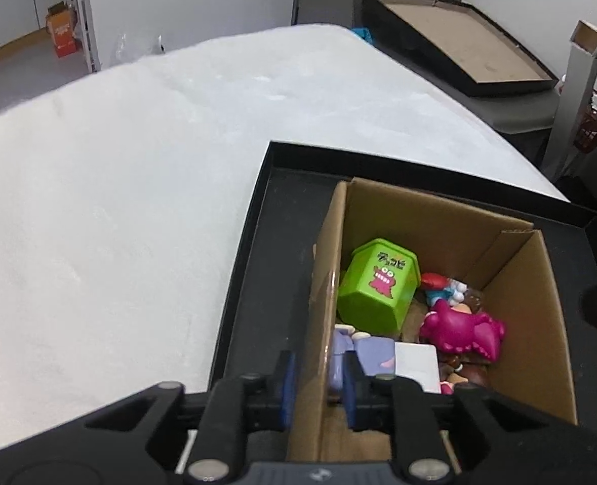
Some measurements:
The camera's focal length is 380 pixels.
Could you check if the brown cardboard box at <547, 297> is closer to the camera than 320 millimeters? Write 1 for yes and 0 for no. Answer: 1
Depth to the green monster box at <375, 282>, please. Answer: 24 centimeters
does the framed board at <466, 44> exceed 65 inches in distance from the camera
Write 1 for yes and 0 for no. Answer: 0
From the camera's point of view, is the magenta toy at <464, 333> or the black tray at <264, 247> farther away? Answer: The black tray
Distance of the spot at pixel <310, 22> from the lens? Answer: 150 centimeters
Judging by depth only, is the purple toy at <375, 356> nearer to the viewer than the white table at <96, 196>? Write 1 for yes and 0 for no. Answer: 1
